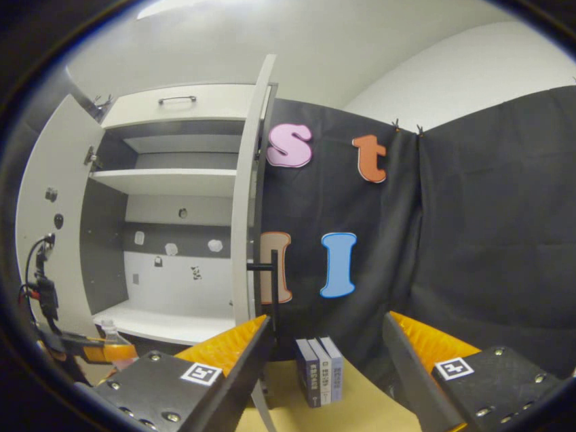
### For this image, determine the depth of the surface at 241,265.
213 millimeters.

### What's the camera depth reading for the surface at 336,321?
804 millimeters.

### Based on this photo, what's the distance between the surface at 336,321 and the surface at 387,265?
351 millimeters.

### How far from the camera would you say the surface at 200,104 is?
464 millimeters.

